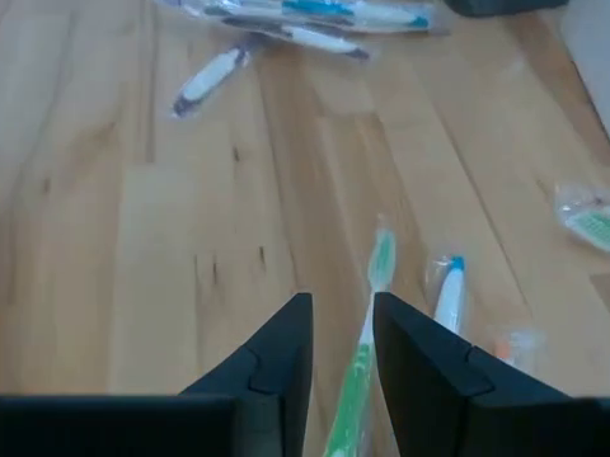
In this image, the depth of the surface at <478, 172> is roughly 26.7 cm.
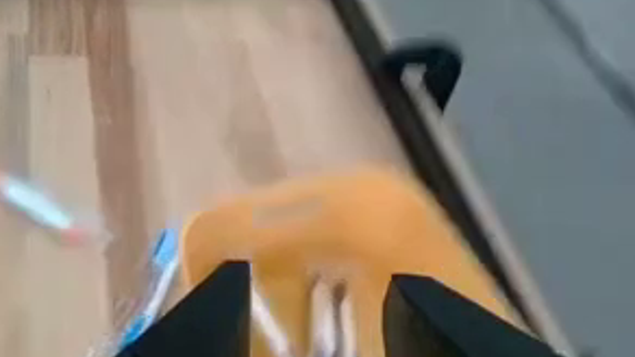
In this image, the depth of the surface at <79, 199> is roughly 44.4 cm.
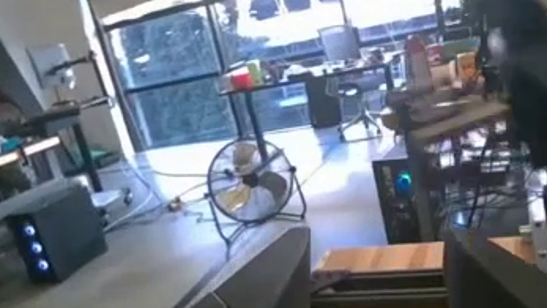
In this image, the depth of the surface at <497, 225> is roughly 233.1 cm.
